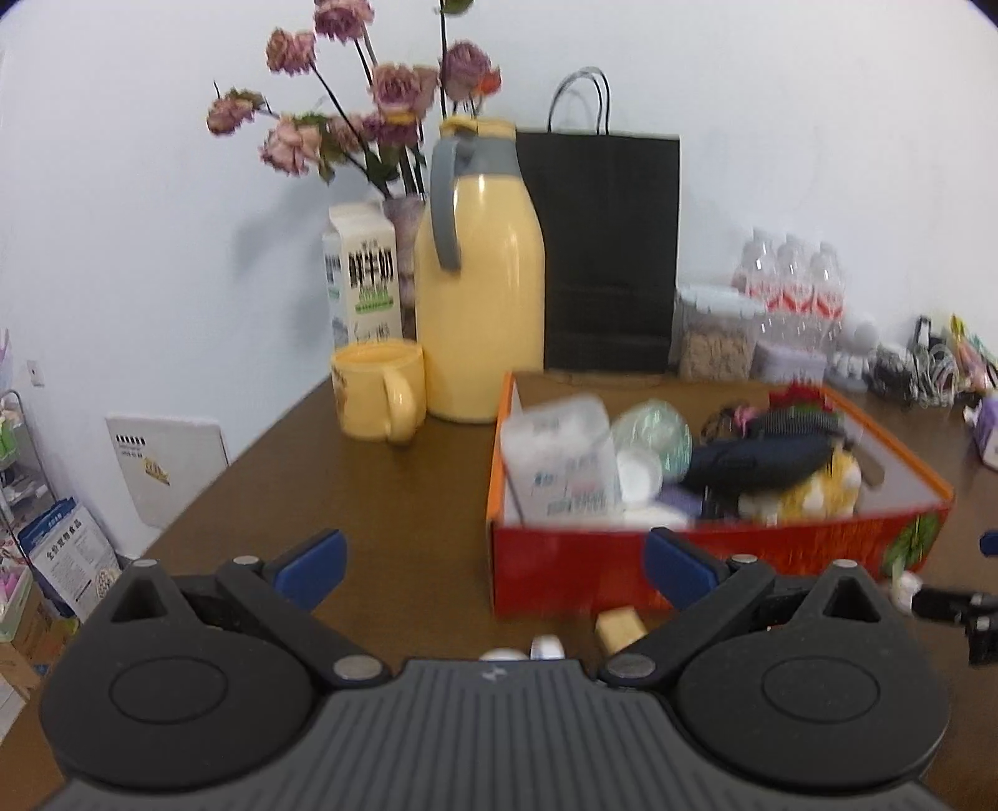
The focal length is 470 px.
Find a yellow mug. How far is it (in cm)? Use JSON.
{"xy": [379, 381], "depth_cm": 42.5}
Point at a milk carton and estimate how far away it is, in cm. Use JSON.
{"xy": [358, 246], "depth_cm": 50.6}
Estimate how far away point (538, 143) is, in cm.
51.3
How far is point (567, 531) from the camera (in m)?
0.214
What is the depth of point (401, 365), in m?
0.433
